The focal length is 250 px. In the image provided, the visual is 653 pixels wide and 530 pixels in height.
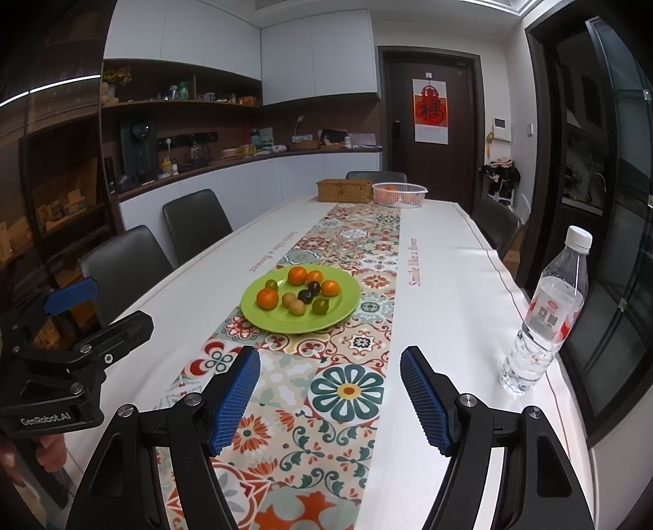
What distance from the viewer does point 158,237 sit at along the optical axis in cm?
99.8

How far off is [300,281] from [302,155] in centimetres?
185.0

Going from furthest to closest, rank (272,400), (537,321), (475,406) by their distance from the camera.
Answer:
(272,400)
(537,321)
(475,406)

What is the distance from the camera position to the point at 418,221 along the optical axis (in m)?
0.865

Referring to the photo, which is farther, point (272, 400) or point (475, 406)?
point (272, 400)

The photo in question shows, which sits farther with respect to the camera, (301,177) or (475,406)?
(301,177)

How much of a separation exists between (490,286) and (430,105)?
225.6 cm

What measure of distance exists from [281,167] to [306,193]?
13.38 inches

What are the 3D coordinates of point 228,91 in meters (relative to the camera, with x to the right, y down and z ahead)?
(-0.916, -1.704, 1.657)

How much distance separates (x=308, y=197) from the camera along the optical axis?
1.311 meters

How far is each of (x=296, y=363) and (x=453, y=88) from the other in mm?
2675

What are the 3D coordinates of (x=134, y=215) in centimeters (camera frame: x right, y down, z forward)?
(-87.6, -29.1, 84.7)

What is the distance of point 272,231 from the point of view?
2.776 feet

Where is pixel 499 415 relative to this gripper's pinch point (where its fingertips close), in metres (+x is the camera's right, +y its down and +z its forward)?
(0.062, 0.013, -0.062)

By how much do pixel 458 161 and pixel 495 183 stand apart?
20.16 inches

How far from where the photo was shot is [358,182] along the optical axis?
112.3 cm

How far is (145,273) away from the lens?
80.1 cm

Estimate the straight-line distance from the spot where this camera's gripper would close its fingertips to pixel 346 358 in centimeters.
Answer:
22.7

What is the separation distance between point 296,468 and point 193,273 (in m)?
0.563

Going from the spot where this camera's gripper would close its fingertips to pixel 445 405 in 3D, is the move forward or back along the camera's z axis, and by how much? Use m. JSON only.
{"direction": "back", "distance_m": 0.055}

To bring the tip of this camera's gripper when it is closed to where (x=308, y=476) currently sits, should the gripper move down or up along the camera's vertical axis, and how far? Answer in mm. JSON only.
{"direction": "down", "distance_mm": 161}

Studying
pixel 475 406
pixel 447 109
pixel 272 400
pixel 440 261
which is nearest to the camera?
pixel 475 406

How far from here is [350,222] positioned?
877mm

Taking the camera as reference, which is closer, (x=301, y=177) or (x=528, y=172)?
(x=528, y=172)

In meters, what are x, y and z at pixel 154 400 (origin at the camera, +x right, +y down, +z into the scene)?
(-0.253, 0.172, 0.266)

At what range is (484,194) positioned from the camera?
1935mm

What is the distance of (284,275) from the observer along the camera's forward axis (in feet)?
1.736
